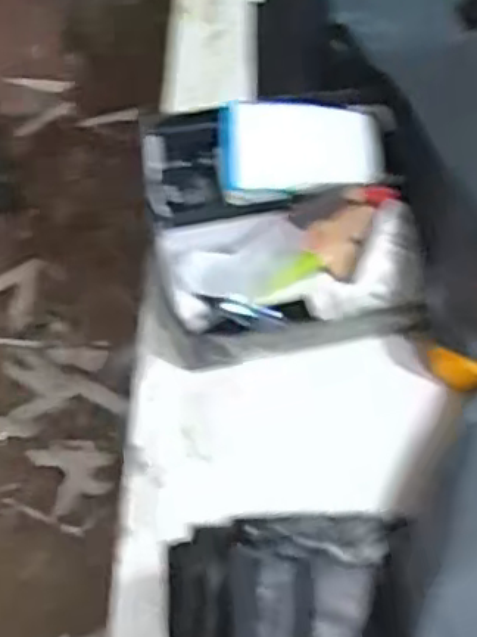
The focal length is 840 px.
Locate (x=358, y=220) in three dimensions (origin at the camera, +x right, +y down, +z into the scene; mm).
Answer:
(93, -76, 648)

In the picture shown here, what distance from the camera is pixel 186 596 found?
0.55 metres

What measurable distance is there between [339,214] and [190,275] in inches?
4.90

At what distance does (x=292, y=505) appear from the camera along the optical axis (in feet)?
1.91

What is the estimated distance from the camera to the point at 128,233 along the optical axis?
1.67m

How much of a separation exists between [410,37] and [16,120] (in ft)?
4.25

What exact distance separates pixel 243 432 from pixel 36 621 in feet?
3.20

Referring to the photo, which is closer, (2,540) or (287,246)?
(287,246)

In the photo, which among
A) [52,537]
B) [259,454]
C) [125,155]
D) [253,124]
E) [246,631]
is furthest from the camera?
[125,155]

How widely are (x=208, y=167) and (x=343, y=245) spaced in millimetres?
136

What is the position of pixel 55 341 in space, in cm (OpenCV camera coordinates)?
(-33.9, 4.1, 157.3)

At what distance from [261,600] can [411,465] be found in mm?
142

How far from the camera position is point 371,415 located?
23.94 inches

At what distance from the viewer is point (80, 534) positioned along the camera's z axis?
4.714ft

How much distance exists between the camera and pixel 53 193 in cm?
174.9

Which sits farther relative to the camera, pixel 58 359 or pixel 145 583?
pixel 58 359

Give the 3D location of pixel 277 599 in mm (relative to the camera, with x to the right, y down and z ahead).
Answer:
(25, 175, 537)

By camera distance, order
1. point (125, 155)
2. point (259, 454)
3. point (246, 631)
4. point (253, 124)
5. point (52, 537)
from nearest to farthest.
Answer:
1. point (246, 631)
2. point (259, 454)
3. point (253, 124)
4. point (52, 537)
5. point (125, 155)

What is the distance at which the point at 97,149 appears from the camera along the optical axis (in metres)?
1.80

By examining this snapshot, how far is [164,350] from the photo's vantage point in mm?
631

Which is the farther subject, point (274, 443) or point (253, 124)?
point (253, 124)

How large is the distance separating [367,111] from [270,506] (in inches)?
12.86

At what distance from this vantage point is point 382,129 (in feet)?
2.25
